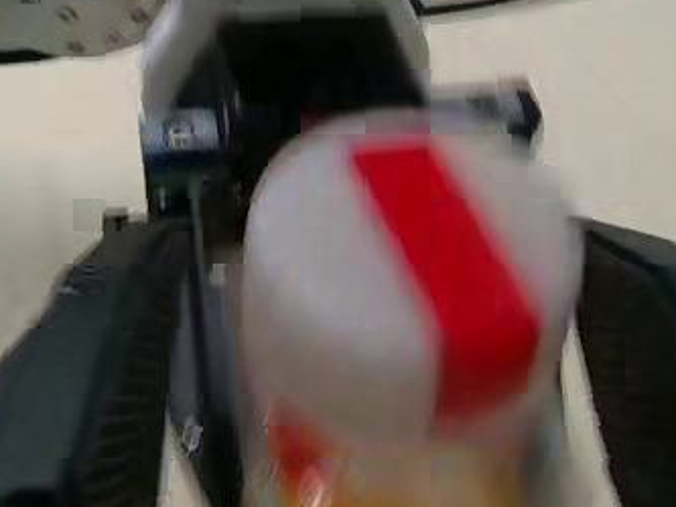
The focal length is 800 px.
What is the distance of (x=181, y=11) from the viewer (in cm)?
15.0

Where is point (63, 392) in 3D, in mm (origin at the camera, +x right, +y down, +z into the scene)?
(-22, 11, 65)

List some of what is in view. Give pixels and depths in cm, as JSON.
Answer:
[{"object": "cap", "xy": [404, 270], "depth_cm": 8.8}]

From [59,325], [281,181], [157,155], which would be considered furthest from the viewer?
[157,155]

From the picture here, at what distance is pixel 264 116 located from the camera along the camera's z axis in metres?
0.14

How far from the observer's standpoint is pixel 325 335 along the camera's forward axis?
0.09 metres

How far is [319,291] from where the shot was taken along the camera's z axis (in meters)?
0.09

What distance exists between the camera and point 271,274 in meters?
0.09

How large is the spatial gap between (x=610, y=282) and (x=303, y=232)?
3.4cm

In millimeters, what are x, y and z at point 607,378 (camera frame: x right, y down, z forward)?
(29, 13, 91)

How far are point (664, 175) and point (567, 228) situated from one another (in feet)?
1.05

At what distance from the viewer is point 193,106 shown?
0.15 metres

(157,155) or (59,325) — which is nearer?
(59,325)

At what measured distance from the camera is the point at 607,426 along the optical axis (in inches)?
3.58

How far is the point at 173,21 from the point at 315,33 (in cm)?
2.9

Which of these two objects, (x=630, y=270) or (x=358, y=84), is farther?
(x=358, y=84)

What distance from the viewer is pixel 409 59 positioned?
6.17 inches
